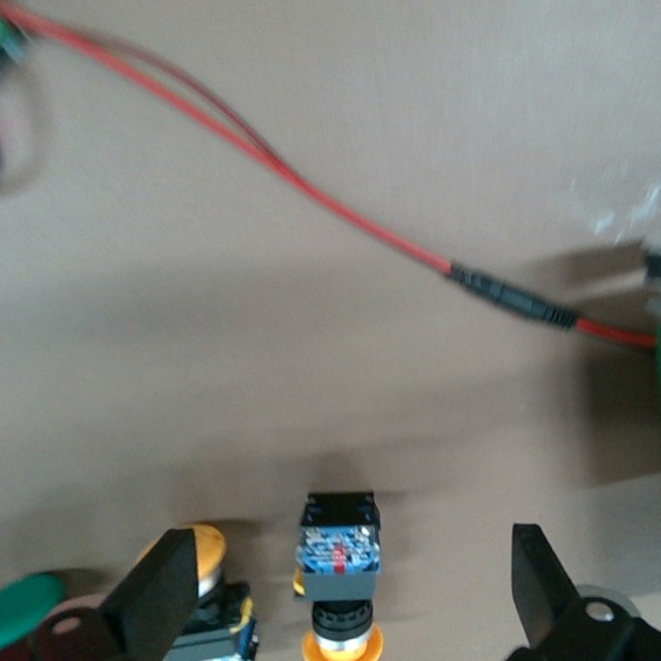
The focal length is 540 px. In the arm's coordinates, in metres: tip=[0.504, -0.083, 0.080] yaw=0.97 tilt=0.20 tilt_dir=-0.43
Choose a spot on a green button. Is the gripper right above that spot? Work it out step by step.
Green button: pixel (11, 613)
Going straight down, the gripper lands at: (362, 419)
Offset right in the image ≈ -0.160 m
Offset up in the image ≈ -0.077 m
Image right, in the arm's axes = (cos(yaw), sin(yaw)) = (cos(0.97), sin(0.97)) = (0.565, 0.825)
Image up, in the arm's axes = (-sin(yaw), cos(yaw)) = (-0.825, 0.565)
Move = offset right × image right + offset up × image up = -0.160 × (0.565, 0.825) + (-0.077) × (-0.825, 0.565) = (-0.027, -0.176) m
Goal = tip + move = (0.504, -0.083) + (-0.027, -0.176) = (0.477, -0.259) m
Distance to move = √((-0.027)² + (-0.176)²) = 0.178 m
Lined up (within 0.02 m)? 0.178 ≥ 0.02, so no
